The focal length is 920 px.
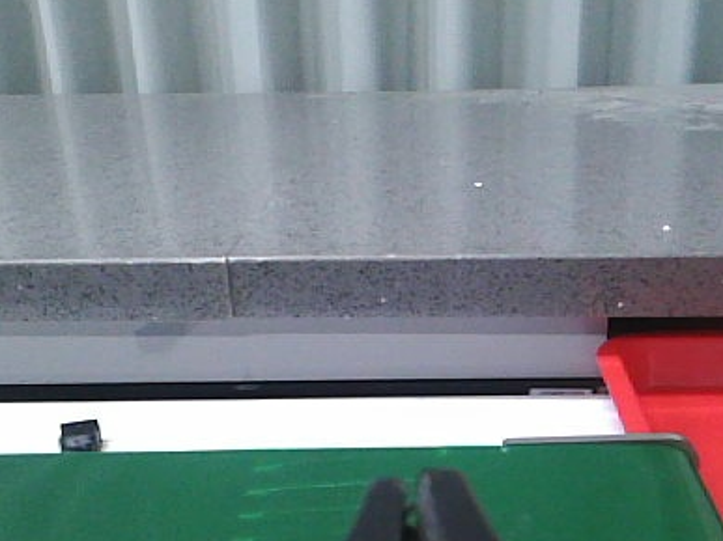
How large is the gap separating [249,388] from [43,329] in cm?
13.0

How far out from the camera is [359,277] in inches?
20.89

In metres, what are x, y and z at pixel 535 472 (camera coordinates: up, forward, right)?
(-0.079, 0.355, 0.068)

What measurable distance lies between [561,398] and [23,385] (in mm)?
339

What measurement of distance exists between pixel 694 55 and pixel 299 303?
0.639 m

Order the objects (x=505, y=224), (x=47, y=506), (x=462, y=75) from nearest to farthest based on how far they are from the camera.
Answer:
(x=47, y=506)
(x=505, y=224)
(x=462, y=75)

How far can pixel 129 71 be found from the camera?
1040 mm

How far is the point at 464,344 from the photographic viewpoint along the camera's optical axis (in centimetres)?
55.8

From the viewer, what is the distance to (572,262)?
0.515 m

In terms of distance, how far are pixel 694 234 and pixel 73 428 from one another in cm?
37.6

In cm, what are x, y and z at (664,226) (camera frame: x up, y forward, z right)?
(2.7, 55.5, 18.5)

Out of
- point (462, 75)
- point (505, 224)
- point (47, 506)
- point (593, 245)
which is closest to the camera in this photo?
point (47, 506)

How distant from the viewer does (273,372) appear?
22.78 inches

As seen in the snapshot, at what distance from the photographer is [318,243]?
21.83 inches

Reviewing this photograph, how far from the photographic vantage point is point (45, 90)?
3.486 ft

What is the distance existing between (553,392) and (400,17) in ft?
1.867

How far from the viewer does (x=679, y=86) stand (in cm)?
97.9

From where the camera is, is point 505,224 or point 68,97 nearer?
point 505,224

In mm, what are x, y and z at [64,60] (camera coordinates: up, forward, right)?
(229, 1036, -323)

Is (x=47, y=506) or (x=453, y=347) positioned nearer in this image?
(x=47, y=506)

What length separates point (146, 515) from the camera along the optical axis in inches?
13.56

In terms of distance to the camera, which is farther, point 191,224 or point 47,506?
point 191,224

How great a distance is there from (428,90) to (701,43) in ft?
0.969
